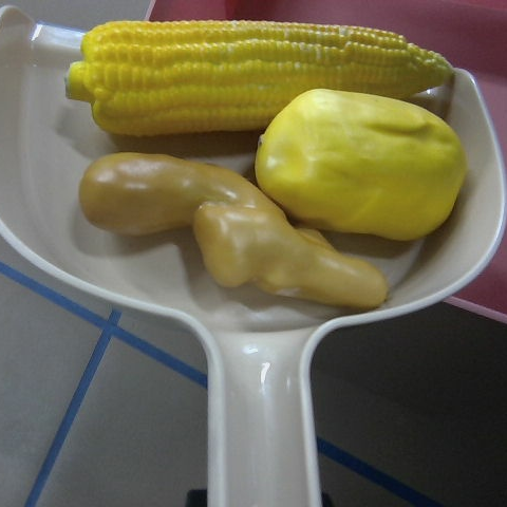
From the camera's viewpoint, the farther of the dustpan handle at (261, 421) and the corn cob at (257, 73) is the corn cob.
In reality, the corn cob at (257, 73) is 0.046 m wide.
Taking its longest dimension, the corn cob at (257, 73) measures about 0.177 m.
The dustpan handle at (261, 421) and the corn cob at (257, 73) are 0.147 m apart.
